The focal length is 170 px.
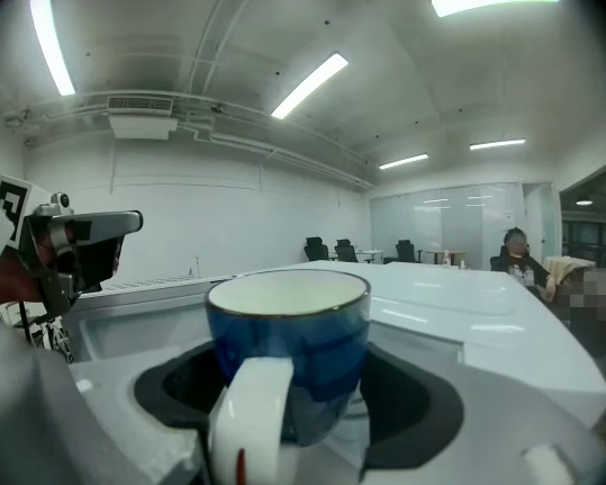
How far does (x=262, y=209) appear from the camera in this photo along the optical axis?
3.524 metres

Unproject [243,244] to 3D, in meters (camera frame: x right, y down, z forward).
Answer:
(-1.182, 0.035, 3.245)

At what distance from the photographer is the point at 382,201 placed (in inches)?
221.75

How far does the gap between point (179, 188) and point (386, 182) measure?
232.21 inches

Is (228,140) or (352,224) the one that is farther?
(352,224)

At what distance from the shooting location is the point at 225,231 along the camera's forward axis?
3014 mm

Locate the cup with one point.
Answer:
(294,338)

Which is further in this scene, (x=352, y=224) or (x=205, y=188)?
(x=352, y=224)

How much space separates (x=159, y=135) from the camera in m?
1.973

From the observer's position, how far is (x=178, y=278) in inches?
67.57

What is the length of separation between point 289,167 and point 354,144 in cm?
231.8

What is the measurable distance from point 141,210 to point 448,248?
23.160 ft

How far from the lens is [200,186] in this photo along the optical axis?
2.722 m

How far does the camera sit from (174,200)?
243.6 cm

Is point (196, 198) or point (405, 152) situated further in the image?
point (405, 152)

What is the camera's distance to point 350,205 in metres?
5.523

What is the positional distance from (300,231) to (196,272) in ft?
8.270

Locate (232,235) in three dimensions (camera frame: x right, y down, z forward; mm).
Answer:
(-1358, -144, 3101)
